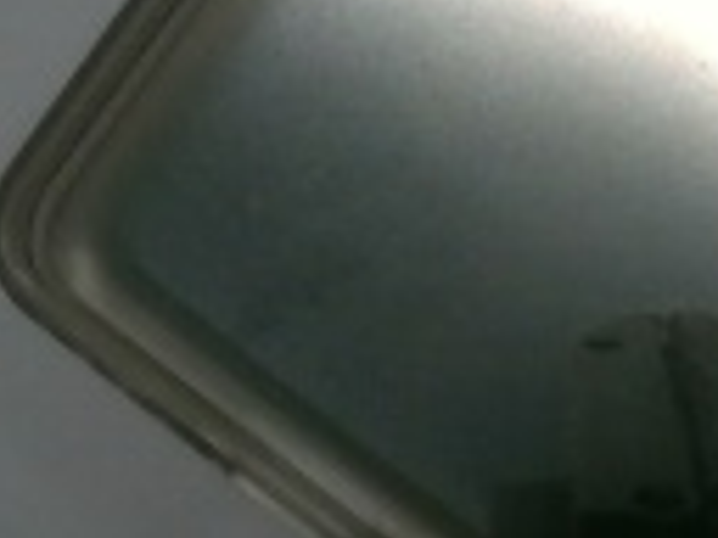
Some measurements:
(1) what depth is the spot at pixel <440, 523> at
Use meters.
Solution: Looks like 0.119 m.
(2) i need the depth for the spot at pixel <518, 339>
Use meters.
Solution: The camera is 0.118 m from the spot at pixel <518, 339>.
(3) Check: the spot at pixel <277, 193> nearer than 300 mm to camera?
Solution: yep
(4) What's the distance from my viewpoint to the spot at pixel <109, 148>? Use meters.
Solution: It's roughly 0.129 m from the lens.
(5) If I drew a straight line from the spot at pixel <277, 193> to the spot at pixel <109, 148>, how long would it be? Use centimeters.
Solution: 1.8 cm
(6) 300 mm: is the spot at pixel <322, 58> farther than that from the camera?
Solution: nope
